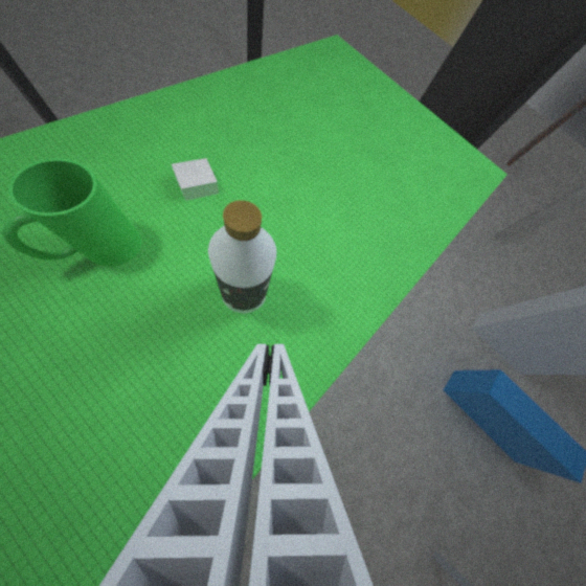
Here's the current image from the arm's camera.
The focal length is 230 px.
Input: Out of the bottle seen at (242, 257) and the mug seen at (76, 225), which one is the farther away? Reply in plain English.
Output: The mug, I'd say.
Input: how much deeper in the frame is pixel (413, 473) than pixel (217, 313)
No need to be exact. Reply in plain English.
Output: It's 0.85 meters farther away.
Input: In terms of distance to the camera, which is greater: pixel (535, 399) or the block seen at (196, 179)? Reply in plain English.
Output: That's pixel (535, 399).
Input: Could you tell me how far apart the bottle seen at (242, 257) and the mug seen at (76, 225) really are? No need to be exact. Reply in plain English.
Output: Somewhere around 0.19 meters.
